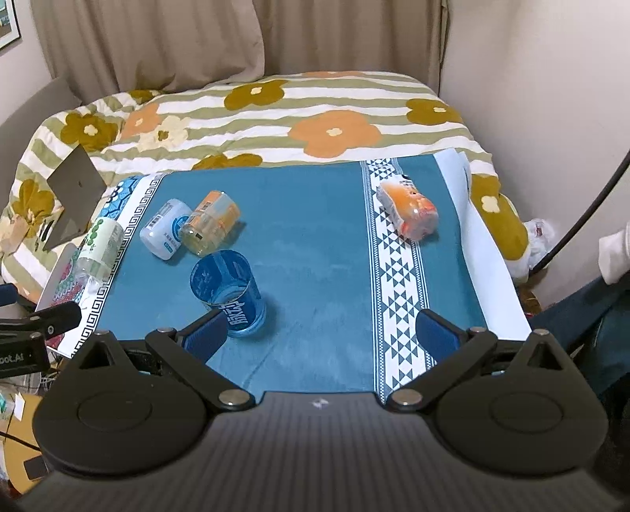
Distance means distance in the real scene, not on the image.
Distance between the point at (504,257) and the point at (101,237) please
Around 77 centimeters.
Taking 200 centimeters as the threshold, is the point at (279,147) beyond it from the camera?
No.
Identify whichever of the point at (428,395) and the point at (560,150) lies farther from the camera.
The point at (560,150).
